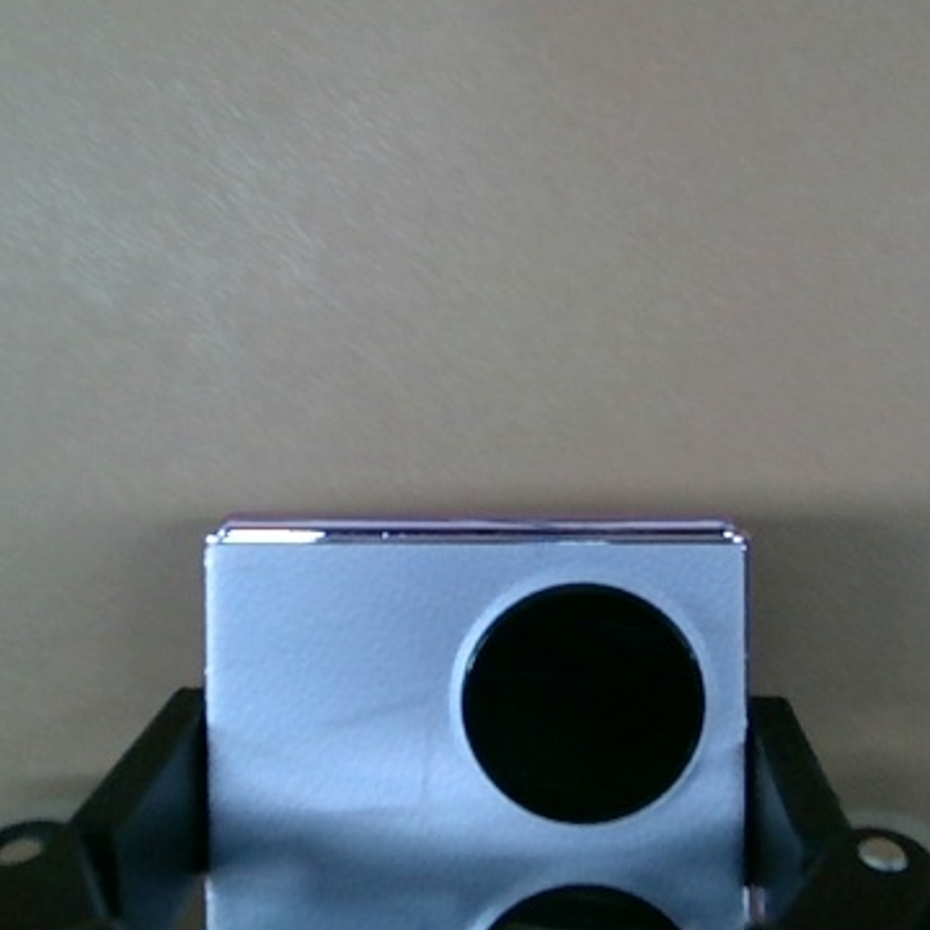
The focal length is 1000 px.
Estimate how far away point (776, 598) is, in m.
0.162
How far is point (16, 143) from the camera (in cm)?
15.7
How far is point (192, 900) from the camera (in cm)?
14.9
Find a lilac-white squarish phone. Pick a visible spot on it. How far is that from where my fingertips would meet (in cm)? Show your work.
Where the fingertips would meet: at (482, 728), depth: about 16.4 cm
Lilac-white squarish phone: at (476, 740), depth: about 12.8 cm
Forward = object depth - fingertip depth = 12.8 - 16.4 = -3.6 cm
Right of the fingertips: about 0.1 cm
Down from the fingertips: about -1.2 cm
Distance = sqrt(forward^2 + right^2 + down^2) = sqrt((-3.6)^2 + 0.1^2 + (-1.2)^2) = 3.8 cm
